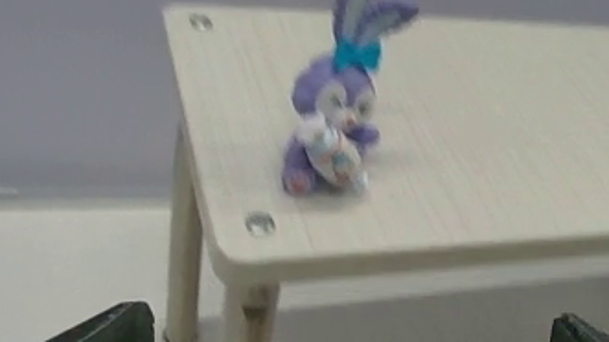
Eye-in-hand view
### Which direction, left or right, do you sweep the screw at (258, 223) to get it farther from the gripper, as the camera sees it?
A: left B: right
A

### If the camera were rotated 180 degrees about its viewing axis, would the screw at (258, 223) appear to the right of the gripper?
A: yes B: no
A

